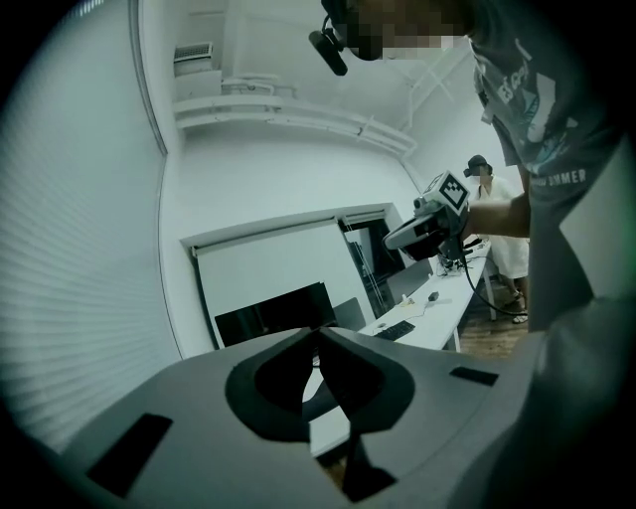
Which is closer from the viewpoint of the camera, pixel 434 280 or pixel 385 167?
pixel 434 280

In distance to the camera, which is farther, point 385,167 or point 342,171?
point 385,167

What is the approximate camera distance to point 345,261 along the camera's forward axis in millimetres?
1372

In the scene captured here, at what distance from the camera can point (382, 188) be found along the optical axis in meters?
1.802

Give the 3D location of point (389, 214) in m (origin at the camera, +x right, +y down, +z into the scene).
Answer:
(0.955, -0.545, 1.840)

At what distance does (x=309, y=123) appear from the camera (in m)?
1.330

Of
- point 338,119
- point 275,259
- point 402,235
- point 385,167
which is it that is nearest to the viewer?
point 402,235

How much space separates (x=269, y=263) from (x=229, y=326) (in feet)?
1.860

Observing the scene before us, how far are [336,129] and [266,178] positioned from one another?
3.790 ft

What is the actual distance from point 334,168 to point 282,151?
0.603 metres

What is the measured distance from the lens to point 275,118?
1138 mm

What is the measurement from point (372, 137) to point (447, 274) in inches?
82.00

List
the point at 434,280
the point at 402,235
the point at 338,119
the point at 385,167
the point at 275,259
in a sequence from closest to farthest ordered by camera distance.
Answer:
the point at 402,235
the point at 275,259
the point at 434,280
the point at 338,119
the point at 385,167

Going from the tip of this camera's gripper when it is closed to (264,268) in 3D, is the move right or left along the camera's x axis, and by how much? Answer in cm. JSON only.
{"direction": "left", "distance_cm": 40.5}

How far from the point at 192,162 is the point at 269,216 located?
0.941 metres

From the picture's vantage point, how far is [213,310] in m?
0.871

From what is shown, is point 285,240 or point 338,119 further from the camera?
point 338,119

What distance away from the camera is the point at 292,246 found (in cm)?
123.2

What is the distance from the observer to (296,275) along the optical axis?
45.94 inches

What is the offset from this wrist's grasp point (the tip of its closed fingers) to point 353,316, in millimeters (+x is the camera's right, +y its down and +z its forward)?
(252, 391, 908)

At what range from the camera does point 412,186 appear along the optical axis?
2264 mm

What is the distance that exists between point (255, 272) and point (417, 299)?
4.317 ft

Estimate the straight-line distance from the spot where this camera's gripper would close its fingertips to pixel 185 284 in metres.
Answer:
1.016

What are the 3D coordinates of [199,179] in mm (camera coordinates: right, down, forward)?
(-972, -625, 964)

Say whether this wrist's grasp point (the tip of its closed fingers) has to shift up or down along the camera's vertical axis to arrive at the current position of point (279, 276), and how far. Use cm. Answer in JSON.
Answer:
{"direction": "down", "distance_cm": 11.3}

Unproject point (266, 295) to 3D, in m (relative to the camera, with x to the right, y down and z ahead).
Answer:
(-0.368, 0.297, 1.039)

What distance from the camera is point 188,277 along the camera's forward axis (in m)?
0.791
